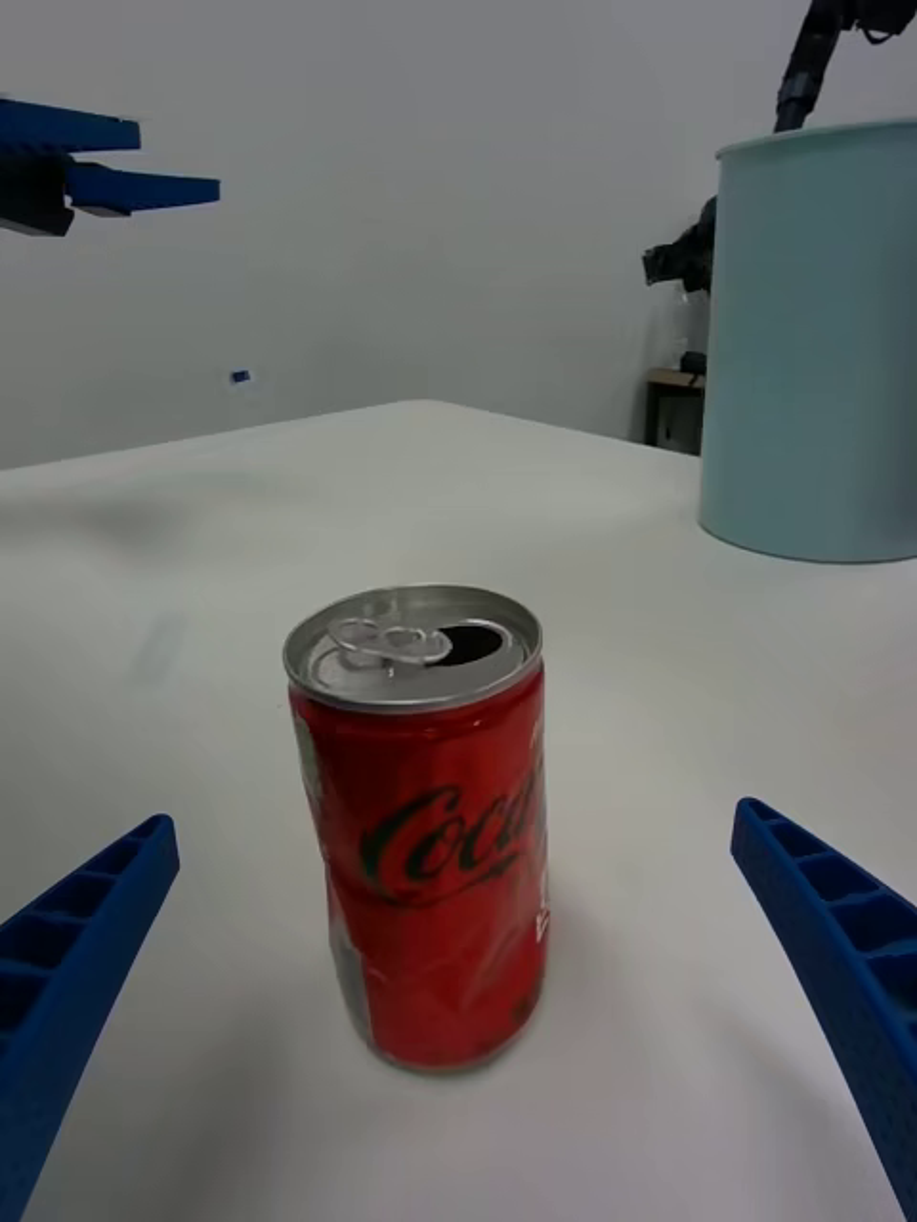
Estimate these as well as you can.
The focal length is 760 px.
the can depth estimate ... 14 cm
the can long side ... 11 cm
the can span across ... 5 cm
